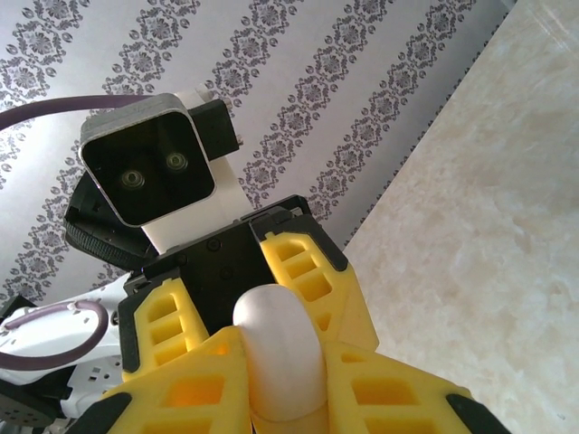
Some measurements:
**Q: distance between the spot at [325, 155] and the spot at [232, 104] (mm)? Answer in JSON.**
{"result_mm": 201}

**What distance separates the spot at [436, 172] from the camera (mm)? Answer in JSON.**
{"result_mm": 570}

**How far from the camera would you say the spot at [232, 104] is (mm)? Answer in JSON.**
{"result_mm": 634}

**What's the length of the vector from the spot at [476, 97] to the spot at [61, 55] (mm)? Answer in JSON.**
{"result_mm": 666}

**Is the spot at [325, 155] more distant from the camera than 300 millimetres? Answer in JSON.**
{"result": true}

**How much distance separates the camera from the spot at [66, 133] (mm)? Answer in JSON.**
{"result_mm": 591}

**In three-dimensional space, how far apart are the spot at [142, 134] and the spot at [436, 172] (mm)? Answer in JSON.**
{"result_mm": 529}

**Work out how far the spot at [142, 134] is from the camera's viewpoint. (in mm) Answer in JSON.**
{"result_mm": 130}

